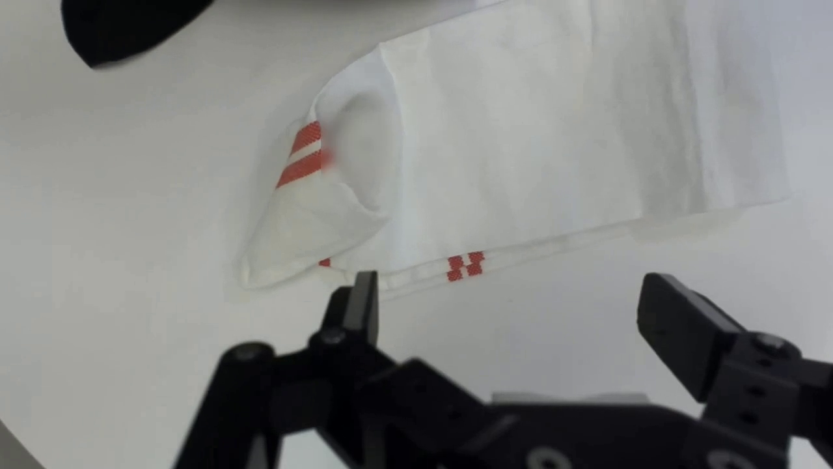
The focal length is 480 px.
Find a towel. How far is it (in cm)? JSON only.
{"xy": [542, 122], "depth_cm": 30.1}
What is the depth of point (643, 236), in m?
0.308
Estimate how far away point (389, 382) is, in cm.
9.2
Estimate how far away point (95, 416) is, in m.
0.419
